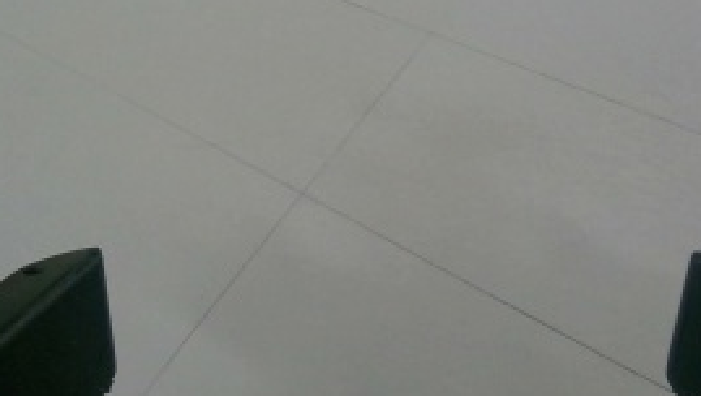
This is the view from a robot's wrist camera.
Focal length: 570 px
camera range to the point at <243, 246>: 8.0 inches.
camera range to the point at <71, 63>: 10.3 inches.
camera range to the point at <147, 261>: 8.0 inches.
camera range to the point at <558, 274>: 7.3 inches.
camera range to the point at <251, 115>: 9.2 inches.
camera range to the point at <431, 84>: 9.1 inches.
